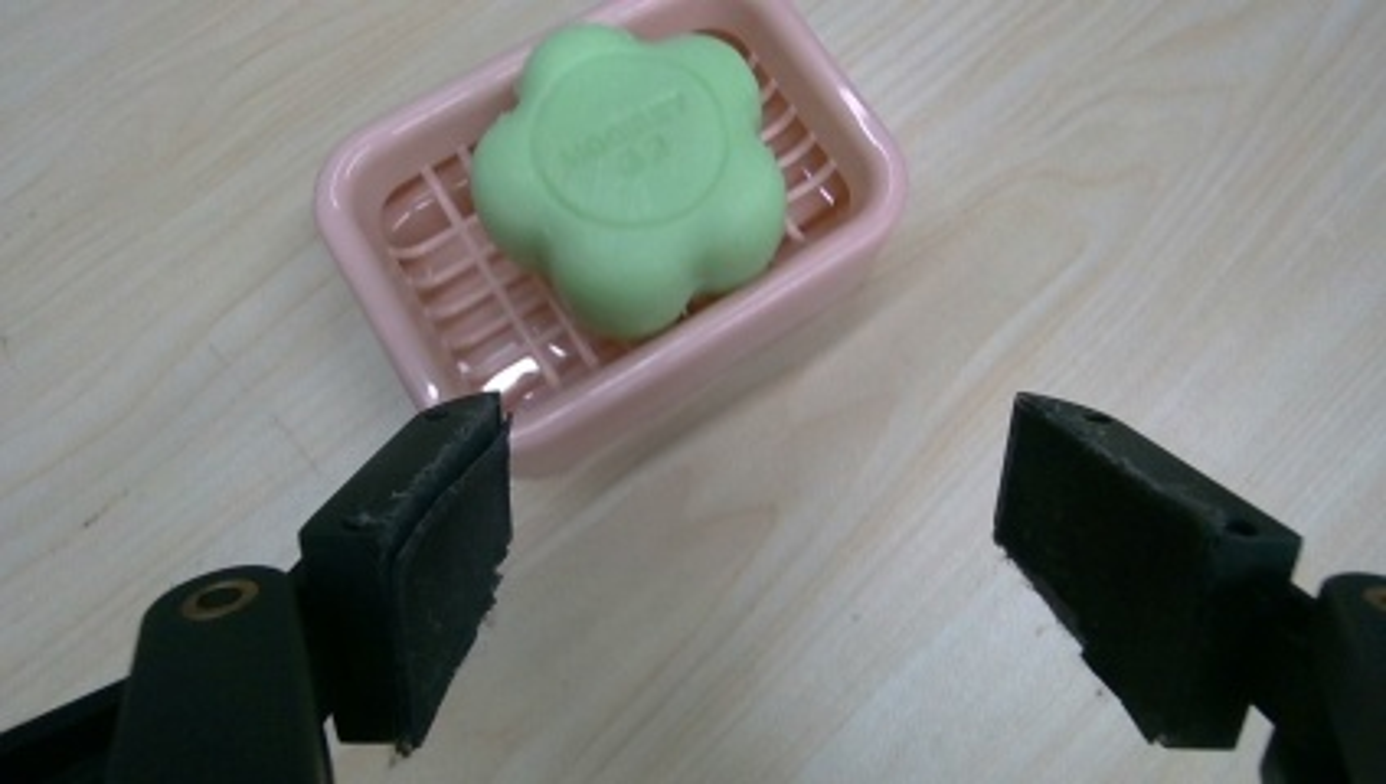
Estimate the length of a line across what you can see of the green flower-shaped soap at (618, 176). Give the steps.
Real span ≈ 6.2 cm
Edges: (499, 244), (761, 97)
Span in pixels = √((761 - 499)² + (244 - 97)²) = 300 px
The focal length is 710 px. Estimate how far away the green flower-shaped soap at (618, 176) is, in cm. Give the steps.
Depth = focal length × real span / span in pixels = 710 × 6.2 / 300 = 14.7 cm
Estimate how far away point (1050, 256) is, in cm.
19.3
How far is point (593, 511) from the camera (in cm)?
17.4
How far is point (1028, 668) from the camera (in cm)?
17.1
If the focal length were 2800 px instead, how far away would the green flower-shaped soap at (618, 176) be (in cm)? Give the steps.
Depth = focal length × real span / span in pixels = 2800 × 6.2 / 300 = 57.9 cm
